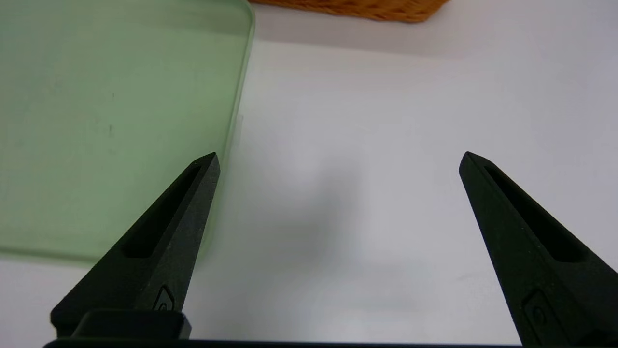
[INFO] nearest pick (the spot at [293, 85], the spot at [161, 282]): The spot at [161, 282]
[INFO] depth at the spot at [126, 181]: 257 mm
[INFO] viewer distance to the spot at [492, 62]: 315 mm
